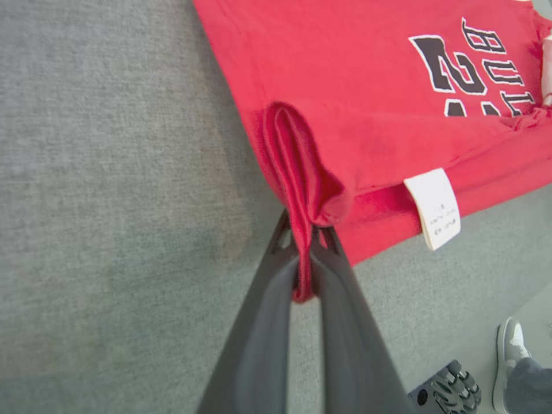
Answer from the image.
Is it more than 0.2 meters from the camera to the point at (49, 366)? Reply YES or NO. NO
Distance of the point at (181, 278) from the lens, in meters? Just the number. 0.119
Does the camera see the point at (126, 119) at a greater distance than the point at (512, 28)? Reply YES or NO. NO
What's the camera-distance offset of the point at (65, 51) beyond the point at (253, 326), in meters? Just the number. 0.044
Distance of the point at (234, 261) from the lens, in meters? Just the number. 0.129
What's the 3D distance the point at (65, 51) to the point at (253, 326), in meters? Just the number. 0.122
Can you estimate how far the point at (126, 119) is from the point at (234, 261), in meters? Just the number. 0.074
